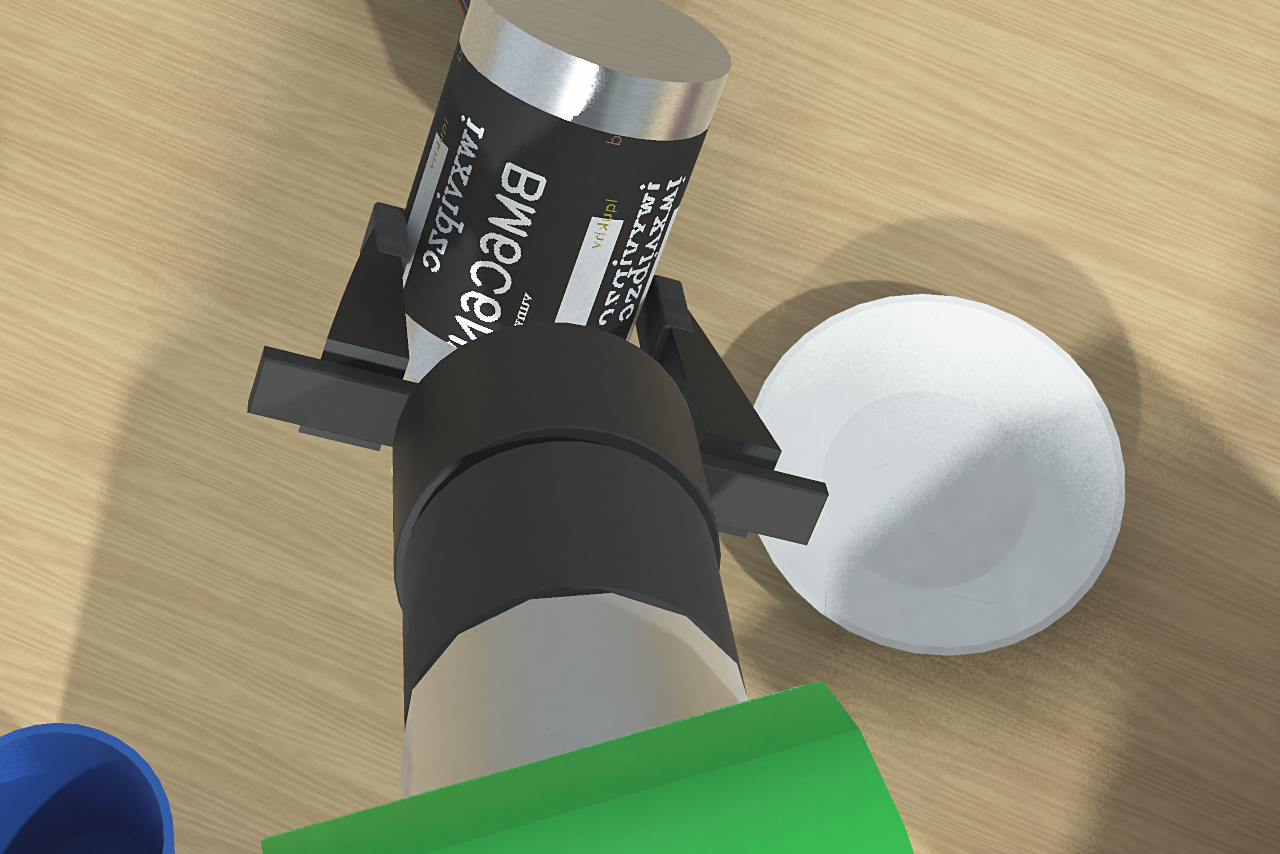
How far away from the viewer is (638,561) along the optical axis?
436mm

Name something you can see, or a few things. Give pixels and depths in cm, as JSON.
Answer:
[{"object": "plate", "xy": [944, 473], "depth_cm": 90.2}]

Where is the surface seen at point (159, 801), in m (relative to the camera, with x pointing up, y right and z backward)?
(-0.116, -0.148, -0.745)

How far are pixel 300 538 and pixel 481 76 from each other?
0.36m

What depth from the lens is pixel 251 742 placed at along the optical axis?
0.85 metres

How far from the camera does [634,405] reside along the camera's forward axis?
486 millimetres

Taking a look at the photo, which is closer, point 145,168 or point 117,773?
point 117,773

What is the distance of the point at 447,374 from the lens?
19.77 inches

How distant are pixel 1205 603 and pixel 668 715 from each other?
53.7 centimetres

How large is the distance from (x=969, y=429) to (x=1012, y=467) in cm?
2.2

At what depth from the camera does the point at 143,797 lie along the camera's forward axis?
0.78 m

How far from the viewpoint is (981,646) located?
0.86m

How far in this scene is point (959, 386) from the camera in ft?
2.99

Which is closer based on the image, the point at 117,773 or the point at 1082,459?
the point at 117,773

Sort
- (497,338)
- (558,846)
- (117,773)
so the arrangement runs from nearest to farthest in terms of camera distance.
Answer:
(558,846) → (497,338) → (117,773)

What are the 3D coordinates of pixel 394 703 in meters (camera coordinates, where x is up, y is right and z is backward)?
(-0.099, -0.088, -0.863)

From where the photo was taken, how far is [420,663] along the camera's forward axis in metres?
0.43

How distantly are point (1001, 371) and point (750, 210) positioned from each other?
0.12 metres
